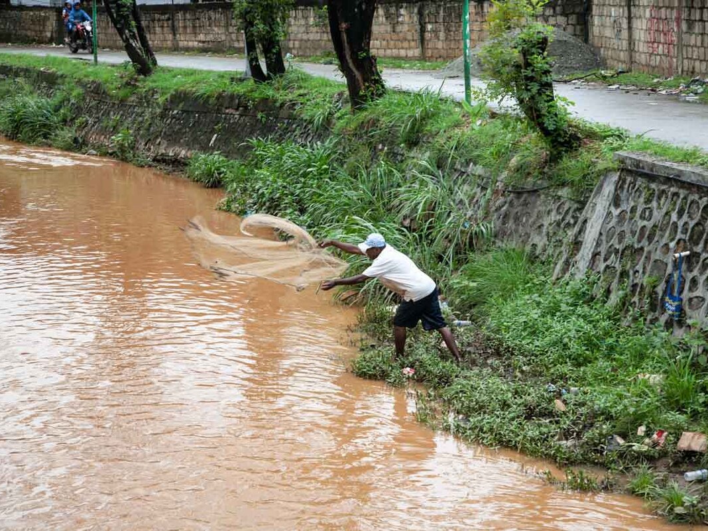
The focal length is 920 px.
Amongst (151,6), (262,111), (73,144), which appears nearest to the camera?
(262,111)

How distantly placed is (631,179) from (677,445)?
115 inches

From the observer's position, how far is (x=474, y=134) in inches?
432

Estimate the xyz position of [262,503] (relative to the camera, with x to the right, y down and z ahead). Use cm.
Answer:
(-58, 151, 583)

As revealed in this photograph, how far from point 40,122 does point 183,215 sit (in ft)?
29.5

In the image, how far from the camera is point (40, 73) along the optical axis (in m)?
23.6

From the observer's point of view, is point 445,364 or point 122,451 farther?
point 445,364

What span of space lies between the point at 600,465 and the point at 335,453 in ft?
6.00

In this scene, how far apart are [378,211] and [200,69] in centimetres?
1110

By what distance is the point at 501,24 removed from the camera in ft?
30.5

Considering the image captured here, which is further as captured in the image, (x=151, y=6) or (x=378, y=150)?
(x=151, y=6)

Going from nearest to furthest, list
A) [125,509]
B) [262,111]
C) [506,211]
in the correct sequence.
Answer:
[125,509] → [506,211] → [262,111]

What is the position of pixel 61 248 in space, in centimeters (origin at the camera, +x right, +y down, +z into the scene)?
(-395, -22, 1241)

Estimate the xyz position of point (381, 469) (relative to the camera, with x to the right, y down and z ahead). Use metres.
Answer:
(0.19, 1.40, 6.36)

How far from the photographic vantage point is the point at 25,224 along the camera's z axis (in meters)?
13.9

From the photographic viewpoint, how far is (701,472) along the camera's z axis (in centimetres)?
576

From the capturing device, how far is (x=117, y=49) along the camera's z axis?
96.5ft

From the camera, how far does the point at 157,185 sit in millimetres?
16885

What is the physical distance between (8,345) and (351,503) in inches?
172

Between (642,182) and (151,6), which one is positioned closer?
(642,182)

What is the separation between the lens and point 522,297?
340 inches

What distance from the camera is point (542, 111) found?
9013 millimetres

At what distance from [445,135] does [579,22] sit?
9243mm
